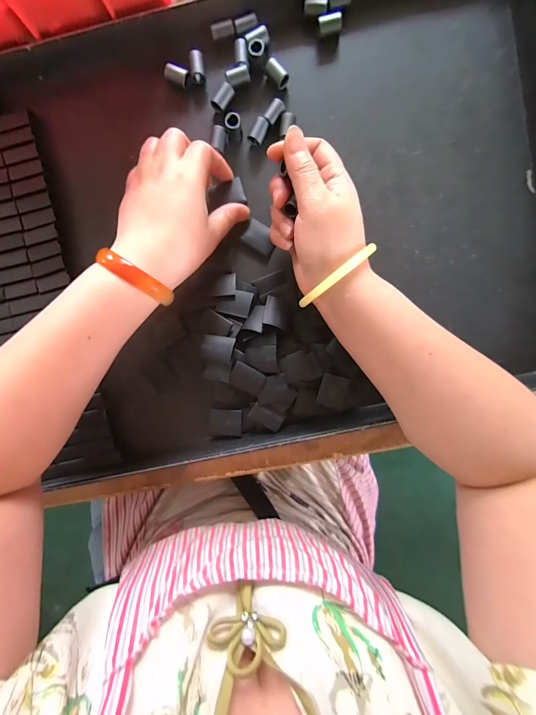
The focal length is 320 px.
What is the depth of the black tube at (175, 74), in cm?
29.4
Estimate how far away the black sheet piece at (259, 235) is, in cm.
30.6
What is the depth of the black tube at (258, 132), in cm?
29.5
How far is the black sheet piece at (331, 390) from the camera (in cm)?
31.0
